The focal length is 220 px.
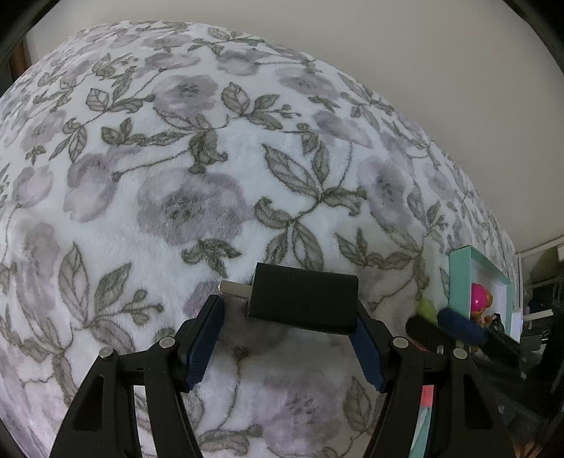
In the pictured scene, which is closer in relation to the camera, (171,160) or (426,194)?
(171,160)

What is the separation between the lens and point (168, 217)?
12.6 centimetres

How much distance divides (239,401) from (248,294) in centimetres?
7.0

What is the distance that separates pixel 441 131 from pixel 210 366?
1.446 feet

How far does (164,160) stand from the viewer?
13.7 centimetres

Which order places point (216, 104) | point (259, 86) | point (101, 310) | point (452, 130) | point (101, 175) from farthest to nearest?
point (452, 130), point (259, 86), point (216, 104), point (101, 175), point (101, 310)

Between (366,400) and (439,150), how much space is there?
1.199ft

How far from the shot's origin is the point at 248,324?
0.120 meters

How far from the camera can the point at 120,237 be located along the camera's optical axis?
0.364 ft

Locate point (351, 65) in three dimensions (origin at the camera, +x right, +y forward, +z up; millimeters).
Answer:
(107, 259, 255)

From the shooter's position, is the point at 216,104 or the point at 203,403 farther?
the point at 216,104

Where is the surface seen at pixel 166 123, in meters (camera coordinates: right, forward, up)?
(-0.092, 0.147, 0.087)

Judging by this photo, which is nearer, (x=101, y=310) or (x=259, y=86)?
(x=101, y=310)

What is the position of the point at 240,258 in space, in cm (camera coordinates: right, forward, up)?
(-2.5, 13.2, -1.8)

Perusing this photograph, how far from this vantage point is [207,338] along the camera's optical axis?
8.4 centimetres

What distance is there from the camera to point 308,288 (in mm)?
106

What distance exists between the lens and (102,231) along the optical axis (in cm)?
10.7

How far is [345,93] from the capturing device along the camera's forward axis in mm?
237

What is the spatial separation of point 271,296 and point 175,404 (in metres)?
0.069

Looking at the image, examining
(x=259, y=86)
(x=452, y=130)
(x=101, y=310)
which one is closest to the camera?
(x=101, y=310)

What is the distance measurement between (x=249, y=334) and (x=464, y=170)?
17.89 inches

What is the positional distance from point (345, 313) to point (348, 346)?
58mm

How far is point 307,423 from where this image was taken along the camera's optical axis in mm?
106
